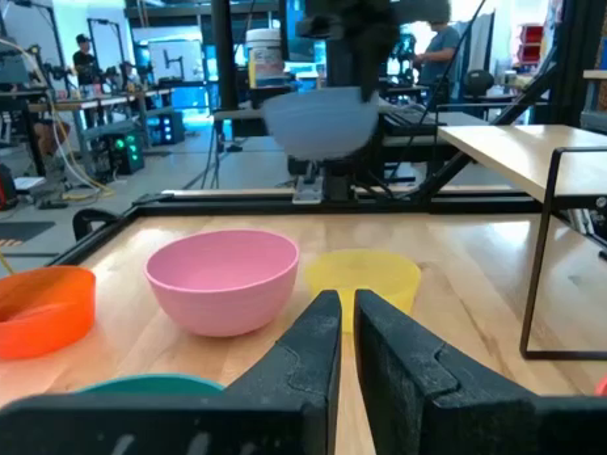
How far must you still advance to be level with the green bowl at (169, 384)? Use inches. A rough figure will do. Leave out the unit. 4
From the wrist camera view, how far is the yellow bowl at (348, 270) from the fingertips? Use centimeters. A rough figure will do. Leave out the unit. 37
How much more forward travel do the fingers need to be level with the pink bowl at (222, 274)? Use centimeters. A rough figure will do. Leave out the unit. 34
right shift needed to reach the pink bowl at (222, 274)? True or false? false
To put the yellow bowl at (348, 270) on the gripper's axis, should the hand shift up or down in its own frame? down
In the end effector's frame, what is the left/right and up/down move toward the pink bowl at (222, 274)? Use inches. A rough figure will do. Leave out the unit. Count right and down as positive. [-4, 6]
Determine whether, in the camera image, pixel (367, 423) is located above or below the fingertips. below
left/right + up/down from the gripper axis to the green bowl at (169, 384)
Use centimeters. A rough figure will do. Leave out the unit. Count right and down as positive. [-9, 11]
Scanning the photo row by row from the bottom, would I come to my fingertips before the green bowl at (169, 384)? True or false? false
